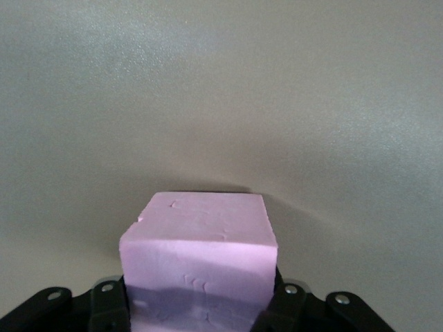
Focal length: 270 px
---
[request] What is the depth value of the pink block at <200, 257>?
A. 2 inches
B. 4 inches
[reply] B. 4 inches
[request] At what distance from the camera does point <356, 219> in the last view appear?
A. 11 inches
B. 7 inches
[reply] B. 7 inches
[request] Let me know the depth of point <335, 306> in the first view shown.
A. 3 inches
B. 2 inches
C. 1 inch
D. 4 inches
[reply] D. 4 inches
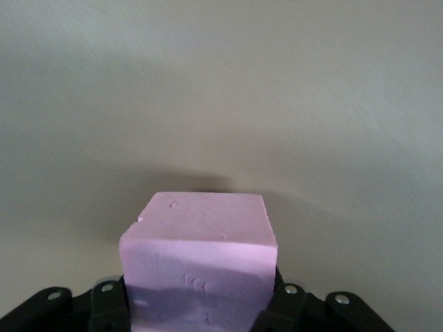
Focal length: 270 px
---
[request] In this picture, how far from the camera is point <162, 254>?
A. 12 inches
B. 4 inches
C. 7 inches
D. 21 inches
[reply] B. 4 inches
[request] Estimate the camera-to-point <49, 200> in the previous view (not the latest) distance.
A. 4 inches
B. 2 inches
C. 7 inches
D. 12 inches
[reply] C. 7 inches
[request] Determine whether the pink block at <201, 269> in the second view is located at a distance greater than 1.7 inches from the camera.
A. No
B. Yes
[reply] B. Yes
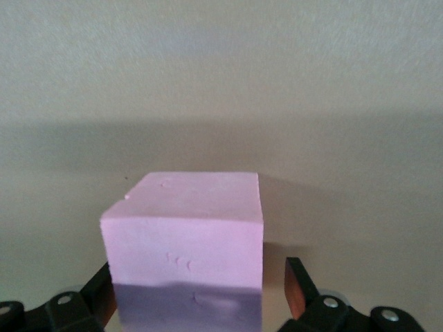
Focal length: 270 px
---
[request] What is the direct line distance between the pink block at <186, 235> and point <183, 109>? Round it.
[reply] 3 inches
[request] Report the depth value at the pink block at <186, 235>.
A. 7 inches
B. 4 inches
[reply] B. 4 inches
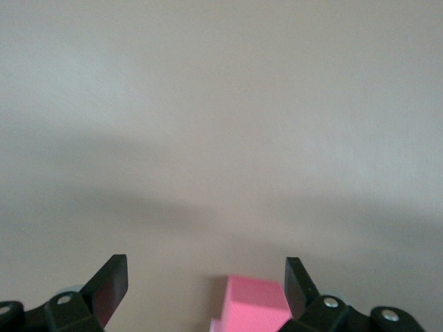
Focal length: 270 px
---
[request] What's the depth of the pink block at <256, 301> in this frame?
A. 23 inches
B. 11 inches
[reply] B. 11 inches
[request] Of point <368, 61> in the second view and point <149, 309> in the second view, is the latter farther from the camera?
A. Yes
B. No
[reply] B. No
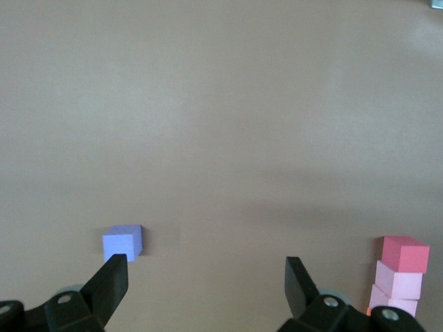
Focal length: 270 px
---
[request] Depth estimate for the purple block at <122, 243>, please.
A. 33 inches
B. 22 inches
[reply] B. 22 inches
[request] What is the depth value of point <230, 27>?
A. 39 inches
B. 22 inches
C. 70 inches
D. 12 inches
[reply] B. 22 inches
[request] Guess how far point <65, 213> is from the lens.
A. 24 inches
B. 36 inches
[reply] A. 24 inches
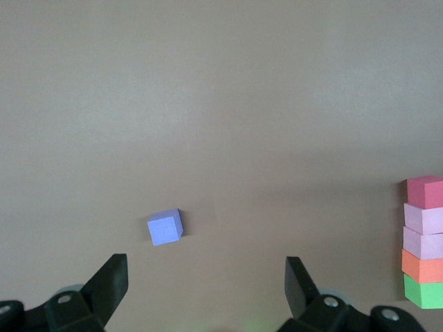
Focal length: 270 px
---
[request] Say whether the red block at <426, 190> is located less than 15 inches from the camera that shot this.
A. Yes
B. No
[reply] B. No
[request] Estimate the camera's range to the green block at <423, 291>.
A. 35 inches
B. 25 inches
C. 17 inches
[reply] B. 25 inches
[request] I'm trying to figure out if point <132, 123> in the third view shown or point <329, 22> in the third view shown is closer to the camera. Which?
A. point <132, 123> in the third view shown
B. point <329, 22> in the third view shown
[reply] B. point <329, 22> in the third view shown
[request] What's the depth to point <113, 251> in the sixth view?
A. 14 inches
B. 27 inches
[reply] B. 27 inches
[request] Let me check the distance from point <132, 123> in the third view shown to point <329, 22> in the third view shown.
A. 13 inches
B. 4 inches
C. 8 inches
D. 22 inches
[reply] B. 4 inches
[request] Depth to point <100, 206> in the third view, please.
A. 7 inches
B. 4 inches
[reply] A. 7 inches
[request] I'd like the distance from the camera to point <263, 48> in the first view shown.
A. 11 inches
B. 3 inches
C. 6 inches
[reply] C. 6 inches
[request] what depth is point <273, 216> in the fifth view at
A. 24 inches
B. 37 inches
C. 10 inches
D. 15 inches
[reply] A. 24 inches
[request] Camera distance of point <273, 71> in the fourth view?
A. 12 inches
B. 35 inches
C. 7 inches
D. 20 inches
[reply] A. 12 inches
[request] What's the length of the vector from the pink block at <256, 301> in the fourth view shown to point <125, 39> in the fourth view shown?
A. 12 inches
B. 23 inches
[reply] A. 12 inches
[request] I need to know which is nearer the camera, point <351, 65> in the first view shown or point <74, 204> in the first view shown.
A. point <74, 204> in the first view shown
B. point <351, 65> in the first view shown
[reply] B. point <351, 65> in the first view shown
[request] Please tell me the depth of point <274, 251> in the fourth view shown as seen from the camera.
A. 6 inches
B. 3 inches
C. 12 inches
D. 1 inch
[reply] C. 12 inches
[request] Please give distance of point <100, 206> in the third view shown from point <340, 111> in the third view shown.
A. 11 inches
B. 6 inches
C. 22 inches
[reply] B. 6 inches
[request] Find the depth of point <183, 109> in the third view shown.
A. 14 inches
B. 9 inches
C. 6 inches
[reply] C. 6 inches
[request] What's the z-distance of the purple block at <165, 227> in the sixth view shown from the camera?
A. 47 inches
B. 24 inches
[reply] B. 24 inches
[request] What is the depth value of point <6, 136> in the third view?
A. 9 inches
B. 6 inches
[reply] B. 6 inches
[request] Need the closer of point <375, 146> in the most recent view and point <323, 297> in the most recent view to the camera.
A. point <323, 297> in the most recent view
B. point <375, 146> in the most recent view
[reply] A. point <323, 297> in the most recent view
